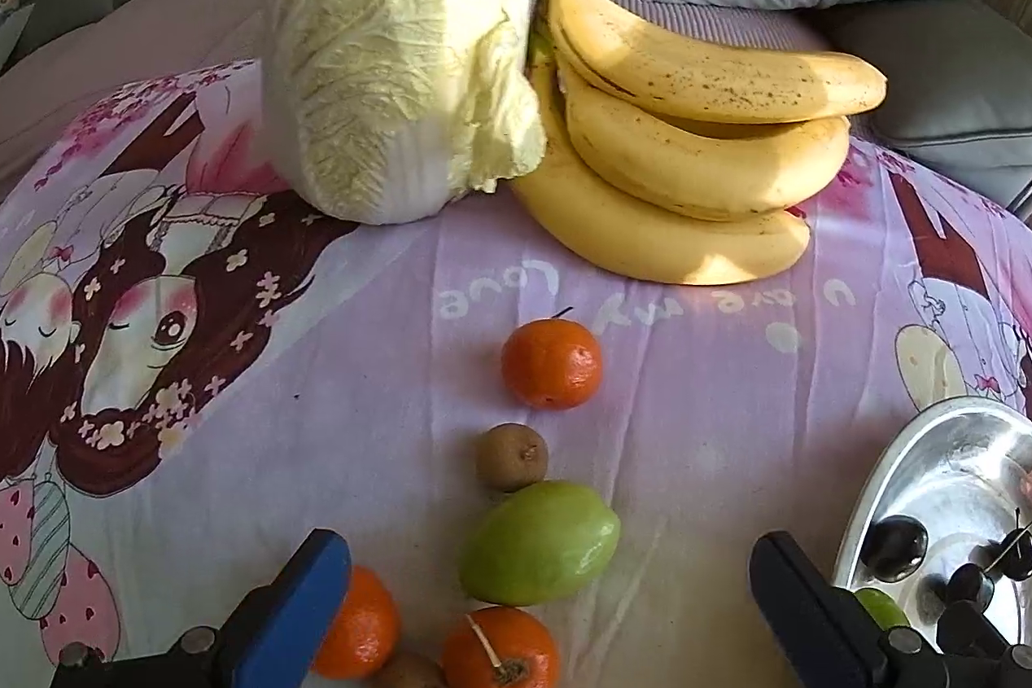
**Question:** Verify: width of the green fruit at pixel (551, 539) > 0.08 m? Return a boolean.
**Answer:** false

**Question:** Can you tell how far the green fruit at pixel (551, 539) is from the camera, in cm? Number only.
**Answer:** 14.8

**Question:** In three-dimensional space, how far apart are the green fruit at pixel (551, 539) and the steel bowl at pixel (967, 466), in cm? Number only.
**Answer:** 22.6

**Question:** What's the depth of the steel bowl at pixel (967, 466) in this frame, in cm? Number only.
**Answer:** 19.3

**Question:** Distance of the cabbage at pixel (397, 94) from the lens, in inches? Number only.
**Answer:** 5.5

